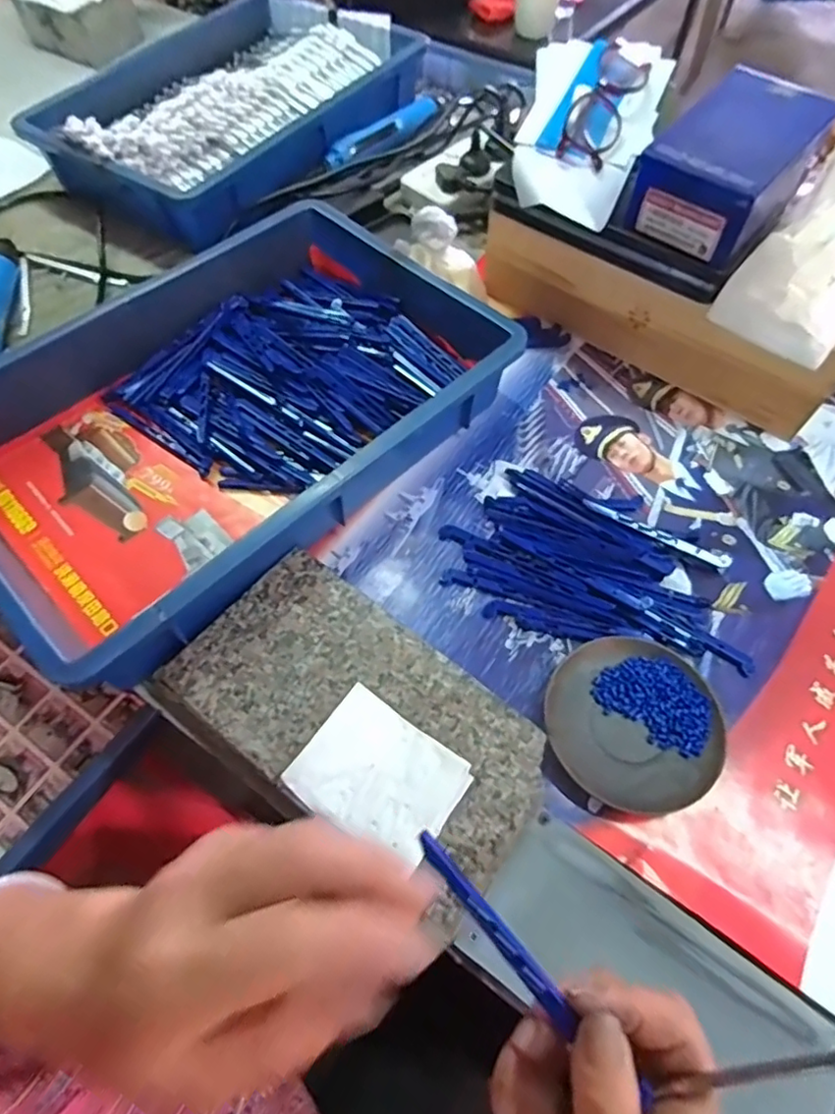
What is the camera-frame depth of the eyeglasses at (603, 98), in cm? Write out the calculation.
Edge pixels: (621, 41), (562, 159)
Physical size across the view ≈ 10.7 cm
Size in pixels = √((621 - 562)² + (159 - 41)²) = 132 px
Focal length ≈ 600 px
Depth = focal length · physical size / size in pixels = 600 · 10.7 / 132 = 48.6 cm
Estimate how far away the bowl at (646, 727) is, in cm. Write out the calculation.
Edge pixels: (544, 729), (726, 729)
Physical size across the view ≈ 12.2 cm
Size in pixels = 726 - 544 = 182 px
Depth = focal length · physical size / size in pixels = 600 · 12.2 / 182 = 40.2 cm
